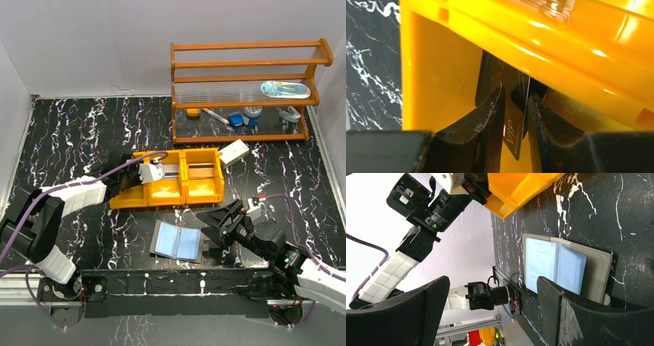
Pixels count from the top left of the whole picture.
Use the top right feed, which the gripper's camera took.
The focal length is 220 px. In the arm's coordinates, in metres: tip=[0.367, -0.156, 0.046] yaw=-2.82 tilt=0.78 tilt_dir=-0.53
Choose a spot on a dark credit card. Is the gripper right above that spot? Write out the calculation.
Dark credit card: at (512, 135)
Going straight down, the gripper lands at: (515, 93)
Offset right in the image ≈ 0.002 m
Offset up in the image ≈ -0.029 m
Image right, in the arm's axes = (cos(yaw), sin(yaw)) = (cos(-2.82), sin(-2.82)) = (-0.949, -0.316)
Image up, in the arm's axes = (-sin(yaw), cos(yaw)) = (0.316, -0.949)
Move = offset right × image right + offset up × image up = 0.002 × (-0.949, -0.316) + (-0.029) × (0.316, -0.949) = (-0.011, 0.027) m
New position = tip + move = (0.367, -0.156) + (-0.011, 0.027) = (0.356, -0.129) m
Distance to move = √((-0.011)² + 0.027²) = 0.029 m
Lined up (within 0.02 m)? 0.029 ≥ 0.02, so no
